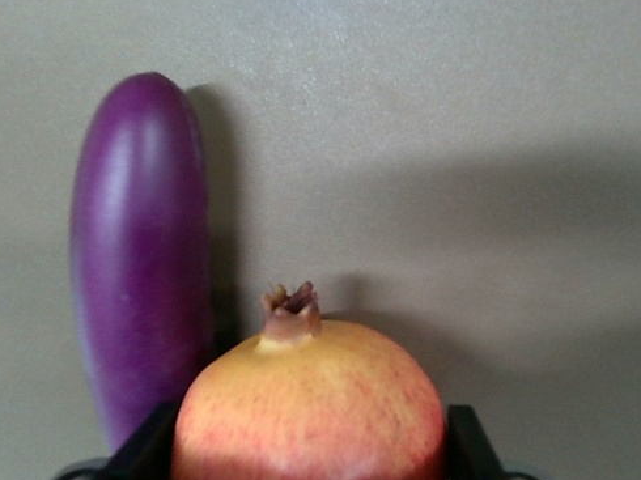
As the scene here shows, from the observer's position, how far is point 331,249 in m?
0.167

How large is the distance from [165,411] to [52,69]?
12.4 centimetres

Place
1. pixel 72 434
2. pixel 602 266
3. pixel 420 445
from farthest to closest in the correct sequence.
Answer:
pixel 72 434 > pixel 602 266 > pixel 420 445

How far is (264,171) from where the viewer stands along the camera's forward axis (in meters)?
0.167

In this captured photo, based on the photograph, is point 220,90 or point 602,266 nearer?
point 602,266

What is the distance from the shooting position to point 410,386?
0.129 meters

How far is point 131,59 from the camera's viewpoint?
0.565 feet

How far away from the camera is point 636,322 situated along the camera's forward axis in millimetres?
145

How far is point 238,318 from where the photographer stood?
0.181 m

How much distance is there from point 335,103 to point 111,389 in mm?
110

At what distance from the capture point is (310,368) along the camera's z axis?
0.410ft

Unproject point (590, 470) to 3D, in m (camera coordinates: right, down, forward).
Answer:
(0.088, 0.075, 0.158)

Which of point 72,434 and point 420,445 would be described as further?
point 72,434

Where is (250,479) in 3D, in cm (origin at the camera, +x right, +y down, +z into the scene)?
(-1.5, 5.3, 11.3)

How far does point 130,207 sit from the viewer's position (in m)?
0.143

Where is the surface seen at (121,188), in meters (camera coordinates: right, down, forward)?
(-0.055, -0.014, 0.142)

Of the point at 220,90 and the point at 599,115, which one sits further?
the point at 220,90

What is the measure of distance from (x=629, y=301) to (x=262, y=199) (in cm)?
11.8

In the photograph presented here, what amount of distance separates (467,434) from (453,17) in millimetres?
115

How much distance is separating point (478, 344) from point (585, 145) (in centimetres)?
6.9

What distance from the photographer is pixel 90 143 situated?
0.483 feet

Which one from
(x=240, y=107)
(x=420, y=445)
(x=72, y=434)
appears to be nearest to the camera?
(x=420, y=445)
